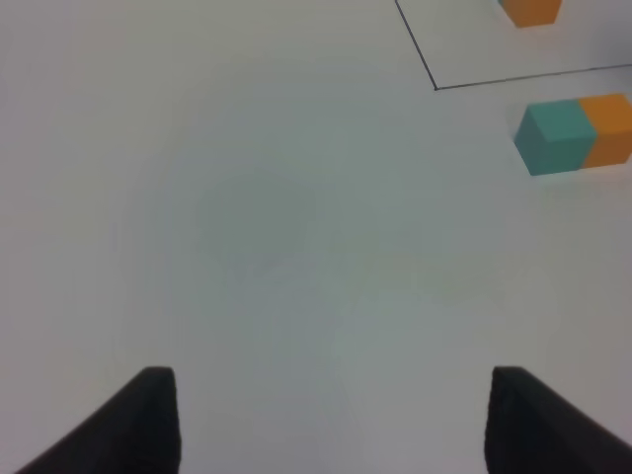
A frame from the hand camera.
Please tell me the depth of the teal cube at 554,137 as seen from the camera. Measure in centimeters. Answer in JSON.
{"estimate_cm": 45.8}
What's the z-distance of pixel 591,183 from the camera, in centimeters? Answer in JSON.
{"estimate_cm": 47.5}
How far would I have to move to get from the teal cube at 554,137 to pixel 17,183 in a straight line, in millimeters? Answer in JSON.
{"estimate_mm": 409}
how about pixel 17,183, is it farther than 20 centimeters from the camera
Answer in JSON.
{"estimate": true}
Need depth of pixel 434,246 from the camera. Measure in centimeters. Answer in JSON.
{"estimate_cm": 43.1}
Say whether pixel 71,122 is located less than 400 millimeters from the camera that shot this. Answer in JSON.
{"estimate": false}
